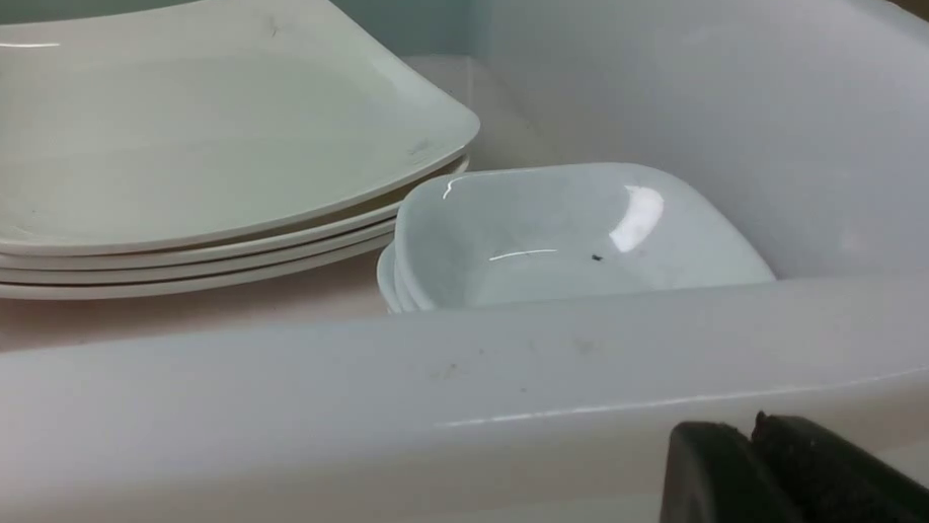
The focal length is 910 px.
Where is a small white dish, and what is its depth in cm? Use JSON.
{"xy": [552, 233], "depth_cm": 36.4}
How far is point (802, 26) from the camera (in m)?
0.315
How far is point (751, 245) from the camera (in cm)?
31.6
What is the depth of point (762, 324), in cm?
15.3
